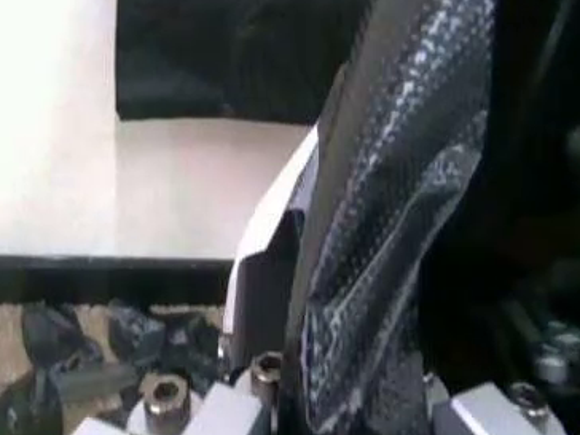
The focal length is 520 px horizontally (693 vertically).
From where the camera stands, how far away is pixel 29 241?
1.562ft

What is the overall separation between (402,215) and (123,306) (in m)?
0.501

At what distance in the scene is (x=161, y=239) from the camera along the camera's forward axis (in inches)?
20.59

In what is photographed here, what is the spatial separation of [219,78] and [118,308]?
24.1 cm

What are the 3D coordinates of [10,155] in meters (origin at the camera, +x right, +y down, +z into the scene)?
(-0.232, -0.039, 0.417)

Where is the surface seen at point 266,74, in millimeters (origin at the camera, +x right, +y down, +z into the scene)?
(-19, -84, 409)

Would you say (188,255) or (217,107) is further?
(188,255)

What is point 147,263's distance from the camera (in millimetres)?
531

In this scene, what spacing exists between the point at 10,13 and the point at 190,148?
0.169 metres

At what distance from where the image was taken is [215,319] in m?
0.580

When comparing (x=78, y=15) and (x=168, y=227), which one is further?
(x=168, y=227)

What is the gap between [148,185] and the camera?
0.481 metres

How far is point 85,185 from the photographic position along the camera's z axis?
1.505 feet

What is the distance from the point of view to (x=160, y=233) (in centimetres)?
51.9

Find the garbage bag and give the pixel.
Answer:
[372,317]

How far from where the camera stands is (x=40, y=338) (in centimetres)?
49.2

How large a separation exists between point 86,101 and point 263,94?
144 millimetres

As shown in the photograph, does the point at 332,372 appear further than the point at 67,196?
No
